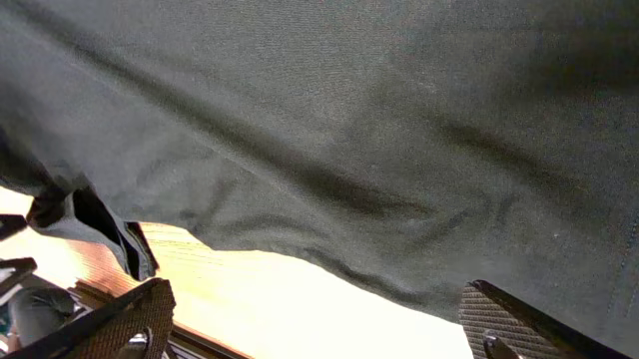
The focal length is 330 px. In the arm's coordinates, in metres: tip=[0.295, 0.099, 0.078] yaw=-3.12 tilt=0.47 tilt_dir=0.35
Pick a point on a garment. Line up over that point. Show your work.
Garment: at (389, 140)
Spot straight below the gripper: (393, 162)
Gap right in the image: about -0.004 m
Gap up in the image: about 0.011 m
Image right, in the arm's axes = (cos(yaw), sin(yaw)) = (cos(-3.12), sin(-3.12)) = (-1.000, -0.022)
Image up, in the arm's axes = (-sin(yaw), cos(yaw)) = (0.022, -1.000)
Move = gap right * image right + gap up * image up = -0.004 * (-1.000, -0.022) + 0.011 * (0.022, -1.000) = (0.004, -0.011) m
New position = tip + move = (0.295, 0.099) + (0.004, -0.011) = (0.299, 0.088) m
Distance to move = sqrt(0.004^2 + (-0.011)^2) = 0.012 m
Lined up before the move (within 0.02 m)? 0.012 < 0.02, so yes
